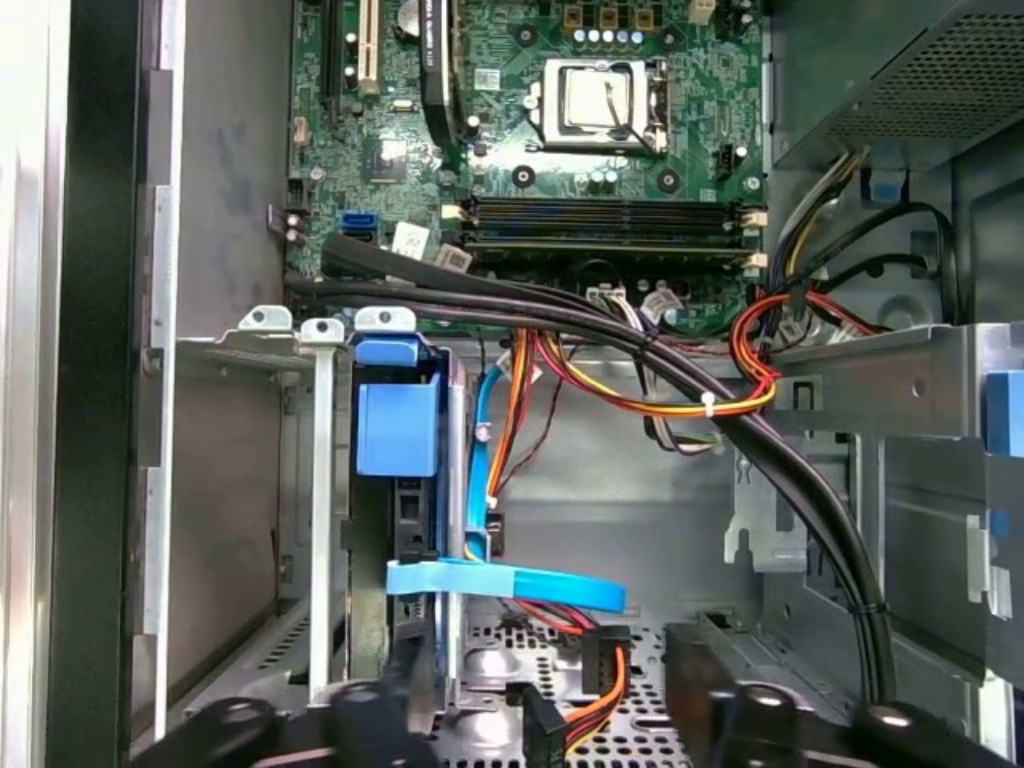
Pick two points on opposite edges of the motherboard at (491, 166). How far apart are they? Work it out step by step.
Actual size ≈ 24.6 cm
Edge pixels: (290, 166), (762, 166)
Apparent size = 762 - 290 = 472 px
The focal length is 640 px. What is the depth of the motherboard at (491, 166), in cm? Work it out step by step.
Depth = focal length · actual size / apparent size = 640 · 24.6 / 472 = 33.4 cm
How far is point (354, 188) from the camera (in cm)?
32.5
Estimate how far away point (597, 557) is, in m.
0.336
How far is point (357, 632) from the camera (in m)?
0.182
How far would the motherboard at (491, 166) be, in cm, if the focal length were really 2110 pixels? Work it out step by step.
Depth = focal length · actual size / apparent size = 2110 · 24.6 / 472 = 110.0 cm
